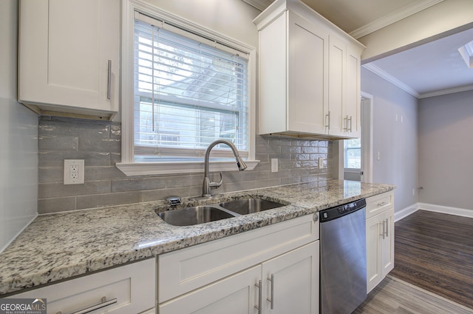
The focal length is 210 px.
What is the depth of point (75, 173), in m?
1.055
